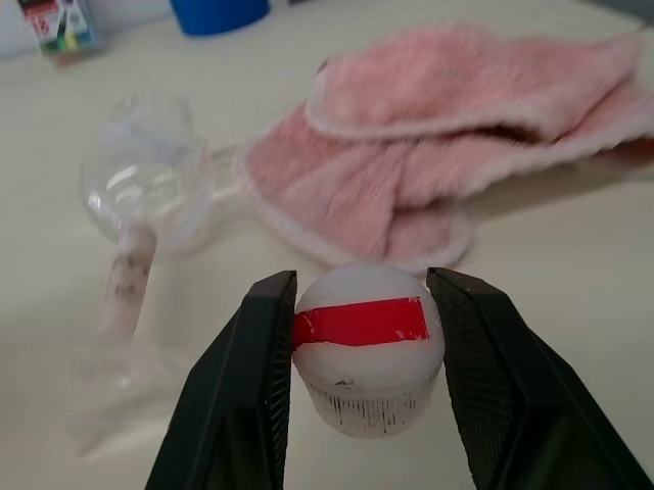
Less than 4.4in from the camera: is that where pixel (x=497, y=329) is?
yes
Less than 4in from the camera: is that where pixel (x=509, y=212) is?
no
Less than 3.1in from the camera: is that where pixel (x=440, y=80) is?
no
